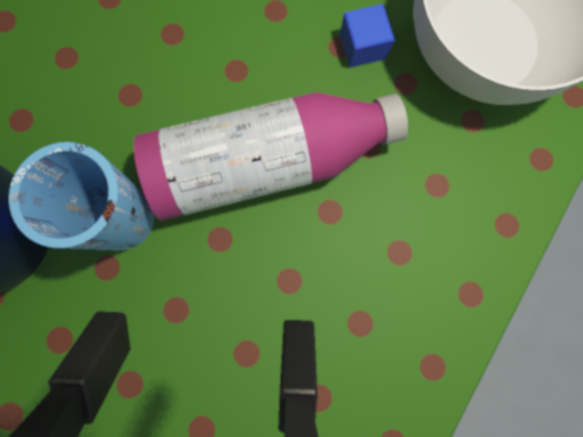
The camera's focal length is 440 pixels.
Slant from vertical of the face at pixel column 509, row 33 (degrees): 90
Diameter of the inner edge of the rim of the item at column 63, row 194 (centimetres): 4.5
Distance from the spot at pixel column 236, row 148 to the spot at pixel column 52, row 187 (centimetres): 10.4
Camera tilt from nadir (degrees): 9
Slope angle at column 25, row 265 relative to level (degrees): 80
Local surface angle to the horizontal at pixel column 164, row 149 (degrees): 13
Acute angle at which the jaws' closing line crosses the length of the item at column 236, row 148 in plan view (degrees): 17
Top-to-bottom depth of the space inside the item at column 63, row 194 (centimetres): 7.5
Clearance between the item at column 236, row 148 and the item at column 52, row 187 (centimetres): 0.6
